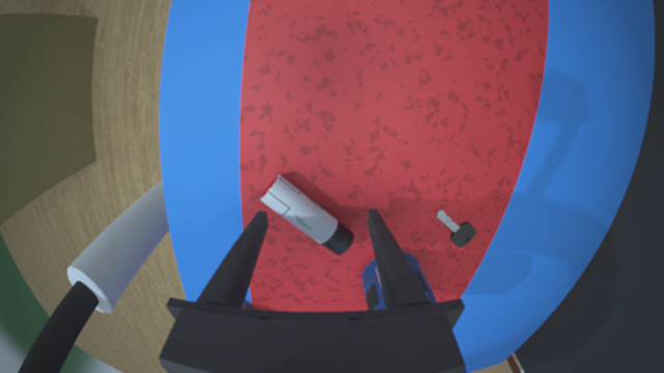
Which is nearer in depth, the key at pixel x=459, y=231 or the battery at pixel x=307, y=216?
A) the key
B) the battery
B) the battery
what is distance of the point at x=239, y=67 to the camera
A) 0.26 m
B) 0.14 m
C) 0.49 m
B) 0.14 m
Any idea how far the battery at pixel x=307, y=216 is from the point at x=155, y=303?
A) 3.66 m
B) 1.94 m
B) 1.94 m
what depth is the point at x=417, y=7 at
A) 0.18 m
B) 0.12 m
B) 0.12 m
How much extra distance from the camera does the point at x=483, y=354 have compared with the point at x=397, y=214?
A) 0.11 m
B) 0.07 m
C) 0.23 m
D) 0.16 m
D) 0.16 m
